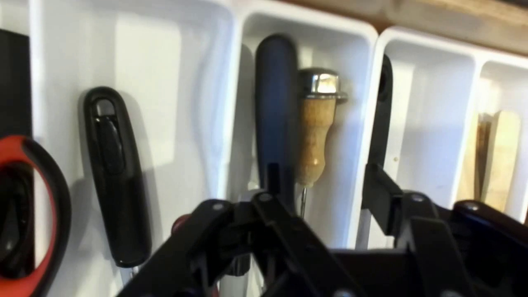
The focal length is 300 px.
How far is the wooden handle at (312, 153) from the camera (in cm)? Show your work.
Actual span ≈ 6.1 cm
Opposite edges: (308, 187), (319, 99)
Apparent span = √((319 − 308)² + (187 − 99)²) = 89 px
Distance = focal length × actual span / apparent span = 300 × 6.1 / 89 = 20.6 cm
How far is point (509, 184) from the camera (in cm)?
27.9
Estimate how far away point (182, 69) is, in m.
0.207
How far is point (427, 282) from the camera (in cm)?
7.3
